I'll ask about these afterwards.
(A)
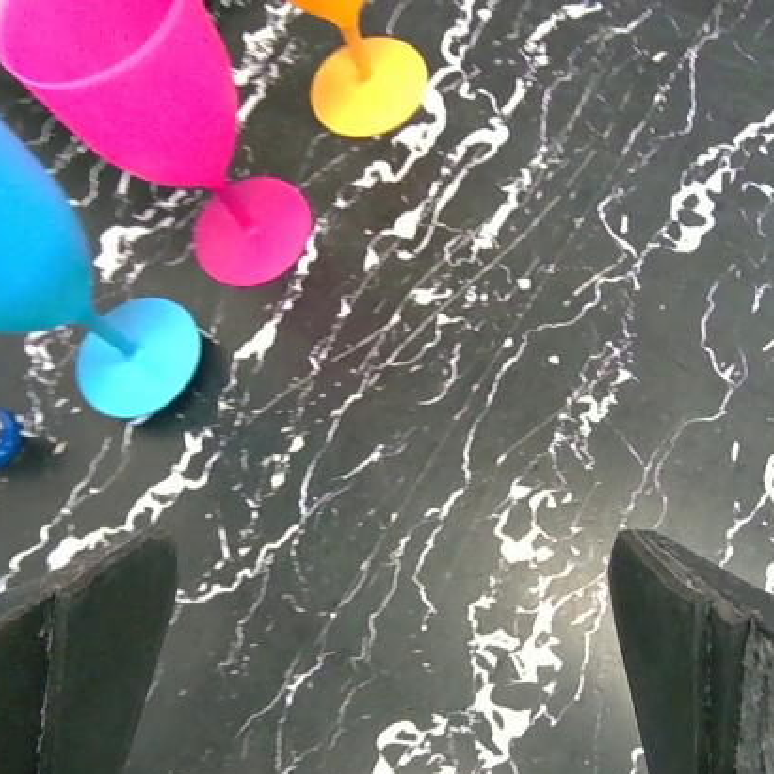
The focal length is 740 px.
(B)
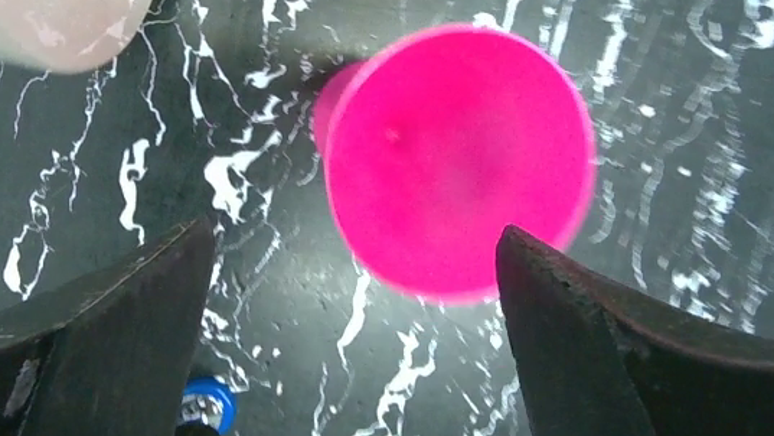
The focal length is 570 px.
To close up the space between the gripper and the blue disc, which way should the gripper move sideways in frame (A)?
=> Left.
